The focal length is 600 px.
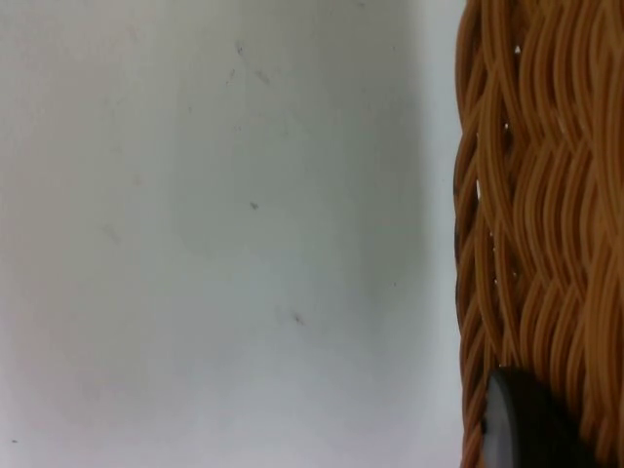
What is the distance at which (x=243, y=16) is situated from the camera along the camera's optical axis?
0.274 metres

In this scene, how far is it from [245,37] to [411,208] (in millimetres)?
127

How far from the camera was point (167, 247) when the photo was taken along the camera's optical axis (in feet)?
0.854

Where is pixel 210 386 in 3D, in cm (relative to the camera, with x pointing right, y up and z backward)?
(-4.8, -6.4, -27.2)

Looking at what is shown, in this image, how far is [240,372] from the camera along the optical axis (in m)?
0.281

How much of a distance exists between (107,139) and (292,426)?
16.0 centimetres

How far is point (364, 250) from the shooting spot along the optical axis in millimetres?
315

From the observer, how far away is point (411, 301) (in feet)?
1.094

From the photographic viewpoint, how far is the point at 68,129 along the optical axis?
0.784 ft

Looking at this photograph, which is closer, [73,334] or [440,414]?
[73,334]

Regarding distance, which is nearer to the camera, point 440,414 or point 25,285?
point 25,285

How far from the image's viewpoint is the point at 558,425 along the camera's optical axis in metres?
0.116

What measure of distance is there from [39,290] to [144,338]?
47 mm

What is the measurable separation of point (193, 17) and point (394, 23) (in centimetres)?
11.2

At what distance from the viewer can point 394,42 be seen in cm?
32.0

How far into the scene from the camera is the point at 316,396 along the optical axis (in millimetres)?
303

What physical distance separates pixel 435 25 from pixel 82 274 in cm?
23.1

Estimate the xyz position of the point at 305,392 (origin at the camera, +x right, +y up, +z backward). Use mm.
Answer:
(-5, -74, -300)

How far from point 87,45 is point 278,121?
88mm

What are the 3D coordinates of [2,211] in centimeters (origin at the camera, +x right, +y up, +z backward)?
(-11.8, 1.3, -22.8)
